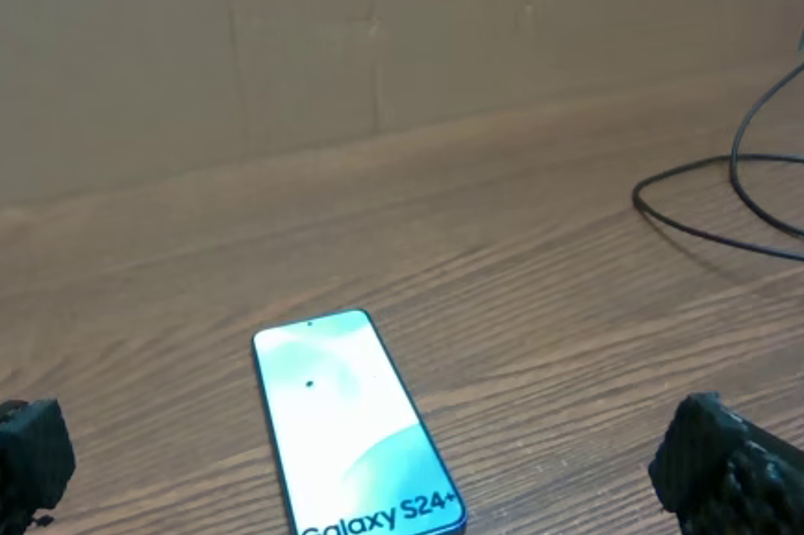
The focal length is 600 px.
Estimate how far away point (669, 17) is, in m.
0.759
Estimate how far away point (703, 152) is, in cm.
57.9
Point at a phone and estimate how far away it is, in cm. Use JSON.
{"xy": [371, 497], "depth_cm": 26.9}
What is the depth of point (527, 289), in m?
0.408
